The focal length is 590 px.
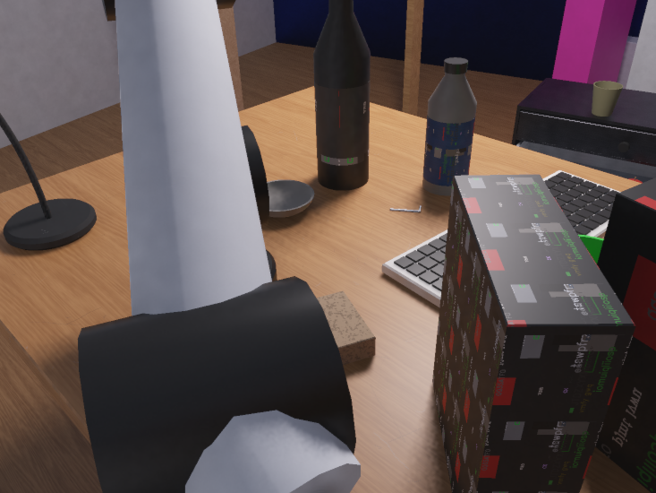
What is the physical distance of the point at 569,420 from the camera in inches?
12.80

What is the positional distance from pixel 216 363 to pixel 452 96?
1.976 feet

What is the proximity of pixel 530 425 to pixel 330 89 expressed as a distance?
0.553 metres

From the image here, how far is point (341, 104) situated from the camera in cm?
78.4

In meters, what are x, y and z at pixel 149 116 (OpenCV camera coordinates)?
(-0.107, -0.078, 0.351)

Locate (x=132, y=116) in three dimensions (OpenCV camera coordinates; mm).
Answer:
(-120, -79, 360)

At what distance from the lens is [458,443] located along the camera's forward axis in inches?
16.40

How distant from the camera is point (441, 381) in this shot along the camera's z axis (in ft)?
1.598

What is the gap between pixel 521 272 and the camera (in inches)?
12.81

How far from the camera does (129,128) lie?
36.0 centimetres

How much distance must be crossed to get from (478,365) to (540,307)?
68 millimetres

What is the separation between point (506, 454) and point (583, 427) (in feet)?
0.148

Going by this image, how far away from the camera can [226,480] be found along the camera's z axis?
238 mm

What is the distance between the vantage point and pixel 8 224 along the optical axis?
761mm

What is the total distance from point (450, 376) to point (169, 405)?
0.257 meters

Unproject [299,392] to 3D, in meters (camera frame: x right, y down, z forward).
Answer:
(-0.013, 0.064, 0.259)

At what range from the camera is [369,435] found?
1.613 ft
